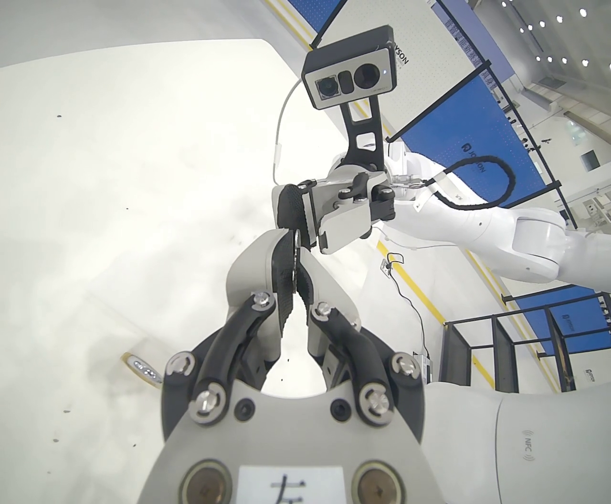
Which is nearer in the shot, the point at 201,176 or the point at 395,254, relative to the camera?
the point at 201,176

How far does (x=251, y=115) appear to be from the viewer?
1.469 feet

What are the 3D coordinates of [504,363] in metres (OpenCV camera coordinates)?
(1.516, 0.814, 1.561)

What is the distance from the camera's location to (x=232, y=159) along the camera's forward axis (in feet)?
1.243

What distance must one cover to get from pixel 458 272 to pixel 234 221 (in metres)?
3.174

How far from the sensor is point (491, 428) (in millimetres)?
303

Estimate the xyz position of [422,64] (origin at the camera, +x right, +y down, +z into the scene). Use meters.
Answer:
(1.288, -1.928, 2.210)

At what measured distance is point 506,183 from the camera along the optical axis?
8.147 feet

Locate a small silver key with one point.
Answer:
[295,259]

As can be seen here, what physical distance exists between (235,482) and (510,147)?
3387 mm

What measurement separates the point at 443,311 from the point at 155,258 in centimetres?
255.3

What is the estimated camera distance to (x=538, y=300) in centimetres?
321.5

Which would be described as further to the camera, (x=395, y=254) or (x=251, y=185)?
(x=395, y=254)

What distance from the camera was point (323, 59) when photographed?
0.176m

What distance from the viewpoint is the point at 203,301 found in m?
0.280

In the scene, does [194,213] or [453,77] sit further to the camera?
[453,77]

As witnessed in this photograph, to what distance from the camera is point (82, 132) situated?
0.254m

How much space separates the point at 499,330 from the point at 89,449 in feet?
7.892
